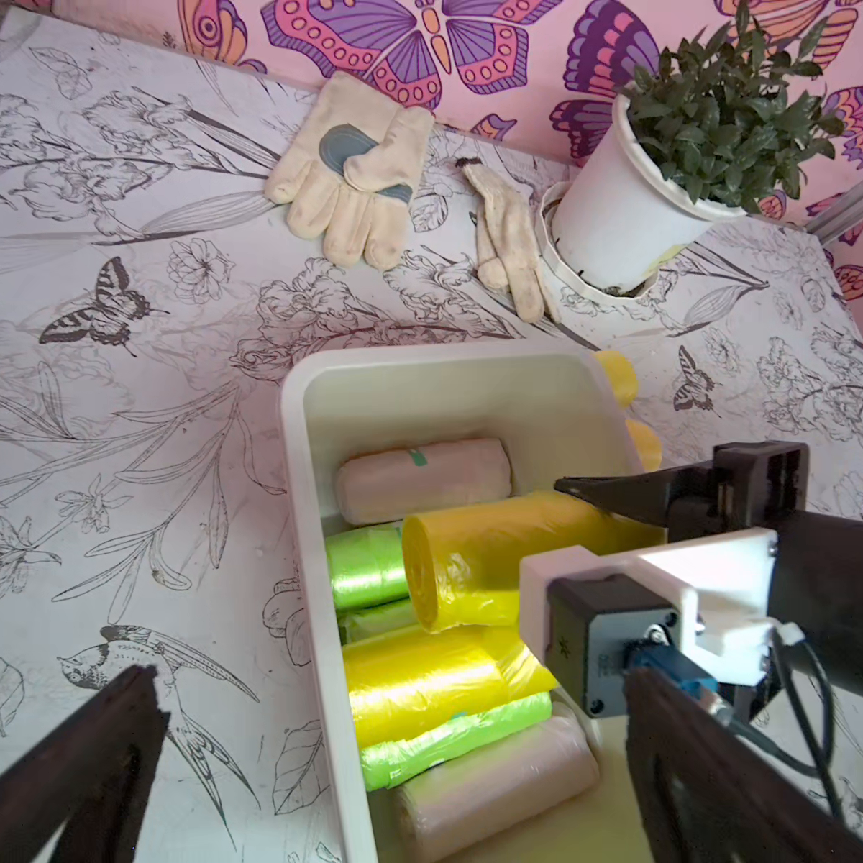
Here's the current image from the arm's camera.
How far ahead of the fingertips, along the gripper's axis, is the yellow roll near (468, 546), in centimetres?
about 11.7 centimetres

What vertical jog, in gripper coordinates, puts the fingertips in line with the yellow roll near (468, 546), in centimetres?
6.4 centimetres down

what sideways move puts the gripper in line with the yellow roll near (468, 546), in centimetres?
3.4 centimetres to the right

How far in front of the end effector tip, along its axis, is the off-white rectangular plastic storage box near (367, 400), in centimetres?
about 21.4 centimetres

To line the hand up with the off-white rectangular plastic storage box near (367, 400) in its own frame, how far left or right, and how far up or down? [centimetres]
1.7 centimetres to the left, 3.6 centimetres down

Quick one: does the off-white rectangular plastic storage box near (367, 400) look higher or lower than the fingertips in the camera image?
higher

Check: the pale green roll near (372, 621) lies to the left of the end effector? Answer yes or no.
yes

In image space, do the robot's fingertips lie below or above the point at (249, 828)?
above

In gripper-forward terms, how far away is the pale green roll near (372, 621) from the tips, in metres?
about 0.165 metres

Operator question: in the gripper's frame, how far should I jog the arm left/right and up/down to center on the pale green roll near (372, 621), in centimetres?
1.5 centimetres to the left, 16.3 centimetres down

